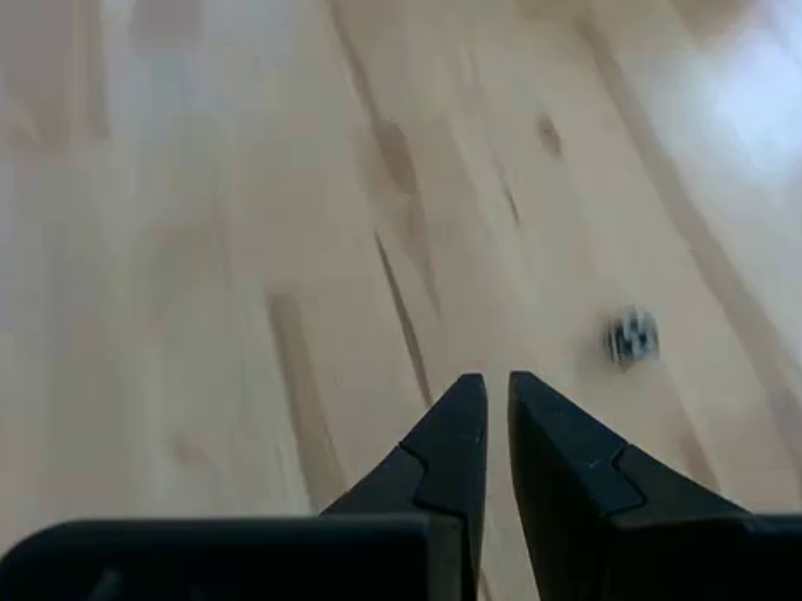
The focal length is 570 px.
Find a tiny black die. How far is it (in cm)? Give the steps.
Location: (634, 338)
Edges: (604, 349), (656, 324)
Apparent span = √((656 − 604)² + (349 − 324)²) = 58 px
True span ≈ 2.2 cm
Depth = focal length × true span / apparent span = 570 × 2.2 / 58 = 21.6 cm
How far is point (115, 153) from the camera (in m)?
0.217
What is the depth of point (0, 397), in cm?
17.8
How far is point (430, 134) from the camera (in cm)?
23.6
